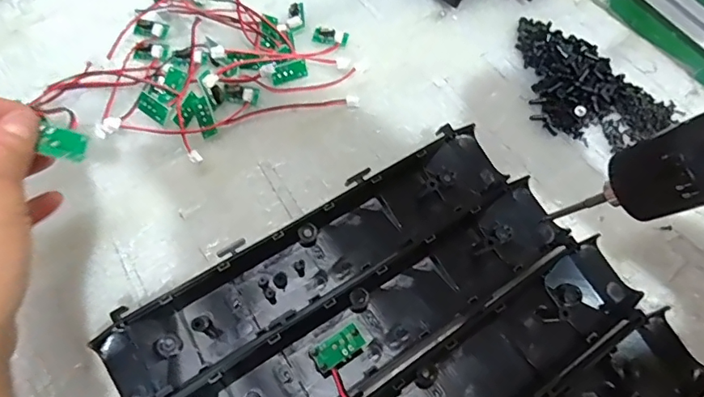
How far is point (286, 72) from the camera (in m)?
0.375
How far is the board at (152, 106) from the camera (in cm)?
35.5
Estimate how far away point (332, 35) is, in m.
0.394
